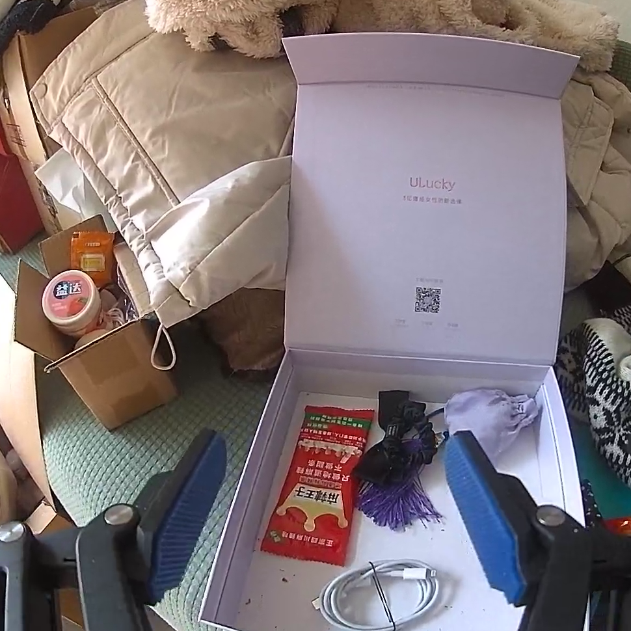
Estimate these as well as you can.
Depth estimate for the pale lilac gift box, please.
Depth: 12 inches.

Work out how far the red snack packet at [311, 520] is from the camera's viewpoint.
Roughly 10 inches from the viewpoint.

how wide would u say the red snack packet at [311, 520] is
Close to 2 inches.

how far away is the red snack packet at [311, 520] from the pale lilac gift box at [427, 212]
Roughly 10 inches in a straight line.

